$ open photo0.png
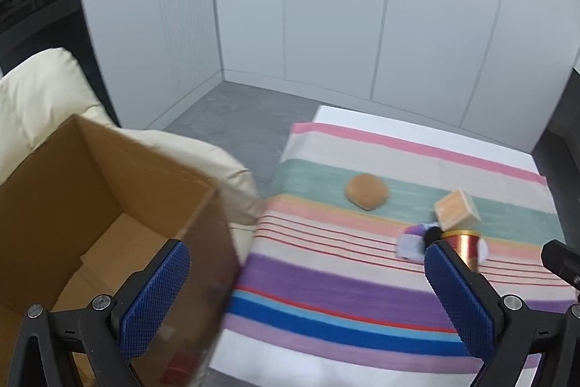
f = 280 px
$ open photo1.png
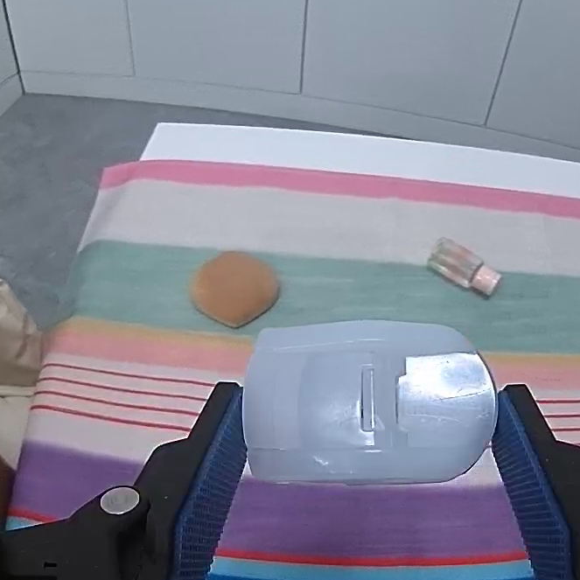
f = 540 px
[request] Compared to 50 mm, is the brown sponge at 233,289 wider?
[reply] Yes
